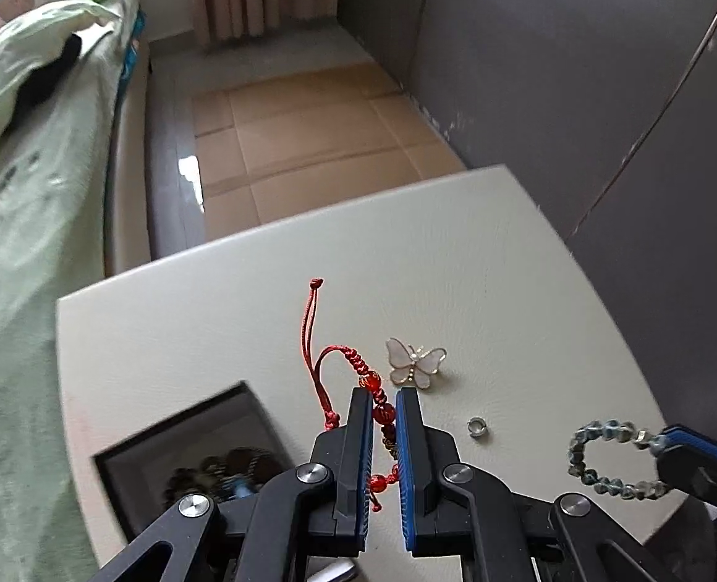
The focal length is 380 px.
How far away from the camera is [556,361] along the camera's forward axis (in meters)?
0.248

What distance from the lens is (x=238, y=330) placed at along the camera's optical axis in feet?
0.819

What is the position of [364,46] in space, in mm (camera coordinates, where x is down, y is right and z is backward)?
(-934, 11, -1234)

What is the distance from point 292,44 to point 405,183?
2.869 ft

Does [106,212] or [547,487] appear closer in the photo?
[547,487]

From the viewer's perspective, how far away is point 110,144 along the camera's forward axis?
0.565 metres

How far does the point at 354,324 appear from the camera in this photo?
0.844 feet

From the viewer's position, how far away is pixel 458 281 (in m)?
0.277

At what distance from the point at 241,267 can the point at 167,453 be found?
14.3cm

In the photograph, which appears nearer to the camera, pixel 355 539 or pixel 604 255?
pixel 355 539

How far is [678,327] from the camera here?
47.3 centimetres

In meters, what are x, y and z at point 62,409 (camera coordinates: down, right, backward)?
(0.085, -0.220, -0.208)

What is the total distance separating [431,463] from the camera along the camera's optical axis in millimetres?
83

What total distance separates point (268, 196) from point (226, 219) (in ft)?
0.375

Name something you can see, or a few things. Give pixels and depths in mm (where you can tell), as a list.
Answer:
- pearly butterfly brooch (414, 362): 243 mm
- small silver ring (479, 427)
- red cord bracelet (373, 384)
- white table (502, 273): 282 mm
- open black box (193, 458): 191 mm
- dark wall (657, 88): 376 mm

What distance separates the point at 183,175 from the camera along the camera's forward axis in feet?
2.940

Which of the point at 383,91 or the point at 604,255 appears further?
the point at 383,91

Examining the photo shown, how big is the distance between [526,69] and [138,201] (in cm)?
81.9
